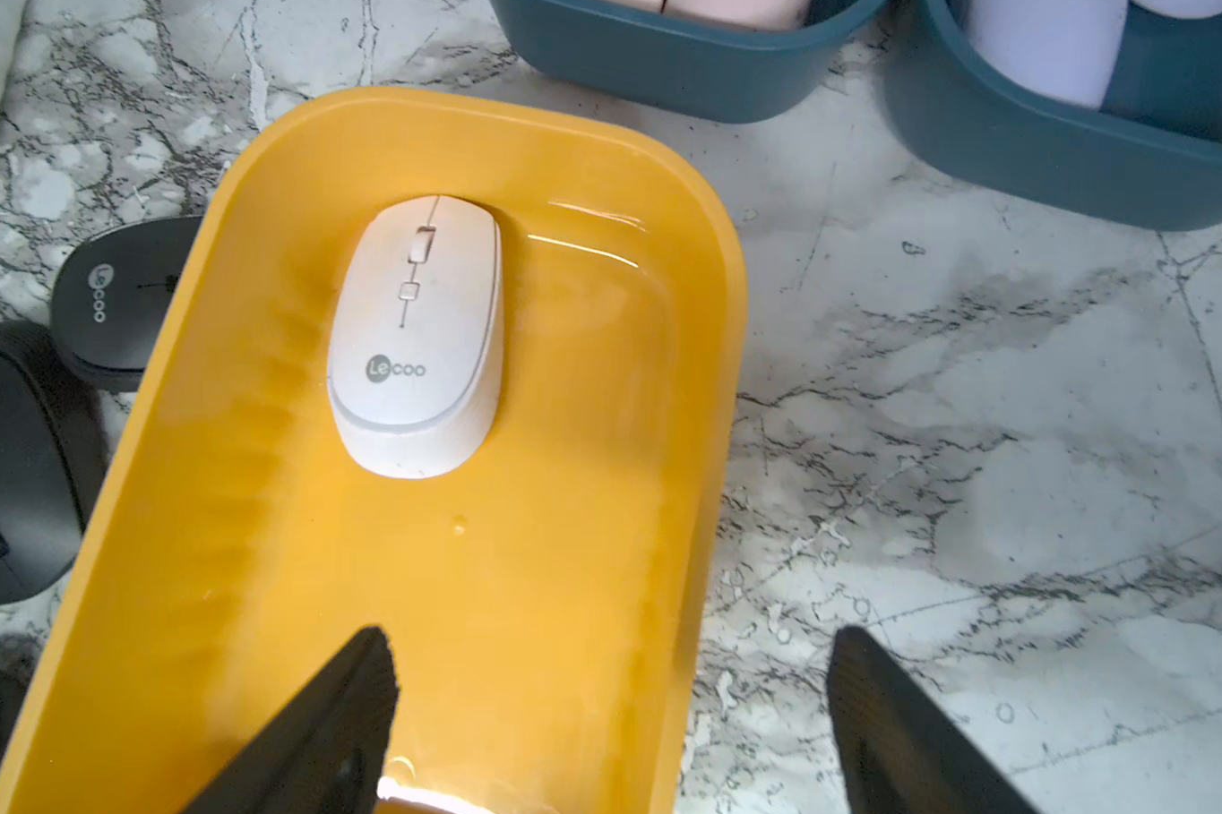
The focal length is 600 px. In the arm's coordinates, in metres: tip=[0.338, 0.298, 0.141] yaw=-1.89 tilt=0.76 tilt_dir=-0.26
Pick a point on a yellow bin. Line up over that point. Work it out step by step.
Yellow bin: at (527, 570)
Where the gripper would land: (638, 595)
Offset right in the picture ~ -0.040 m
Offset up in the picture ~ 0.007 m
Picture right, in the arm's axes = (cos(yaw), sin(yaw)) = (cos(-1.89), sin(-1.89)) = (-0.314, -0.949)
Picture up, in the arm's axes = (-sin(yaw), cos(yaw)) = (0.949, -0.314)
Move = offset right * picture right + offset up * picture up = -0.040 * (-0.314, -0.949) + 0.007 * (0.949, -0.314) = (0.019, 0.036) m
Goal = tip + move = (0.338, 0.298) + (0.019, 0.036) = (0.357, 0.334) m
Length of the move = sqrt(0.019**2 + 0.036**2) = 0.041 m
Lined up before moving (within 0.02 m)? 0.041 >= 0.02, so no
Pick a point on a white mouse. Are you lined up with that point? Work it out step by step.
White mouse: at (419, 328)
Where the gripper would land: (638, 595)
Offset right in the picture ~ -0.075 m
Offset up in the picture ~ 0.083 m
Picture right, in the arm's axes = (cos(yaw), sin(yaw)) = (cos(-1.89), sin(-1.89)) = (-0.314, -0.949)
Picture up, in the arm's axes = (-sin(yaw), cos(yaw)) = (0.949, -0.314)
Move = offset right * picture right + offset up * picture up = -0.075 * (-0.314, -0.949) + 0.083 * (0.949, -0.314) = (0.102, 0.045) m
Goal = tip + move = (0.338, 0.298) + (0.102, 0.045) = (0.440, 0.343) m
Length of the move = sqrt(0.102**2 + 0.045**2) = 0.111 m
Lined up (within 0.02 m)? 0.111 >= 0.02, so no
